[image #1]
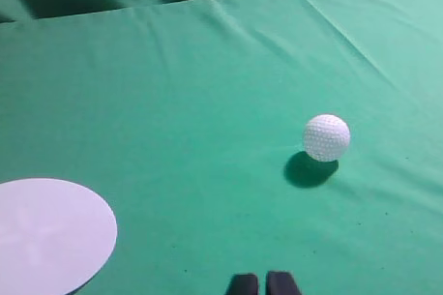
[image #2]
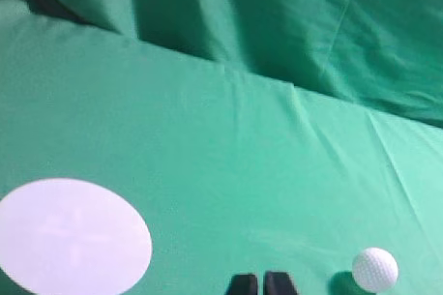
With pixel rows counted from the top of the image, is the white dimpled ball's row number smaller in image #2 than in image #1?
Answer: no
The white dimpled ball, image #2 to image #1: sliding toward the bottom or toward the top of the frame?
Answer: toward the top
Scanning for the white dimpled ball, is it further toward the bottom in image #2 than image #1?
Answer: yes
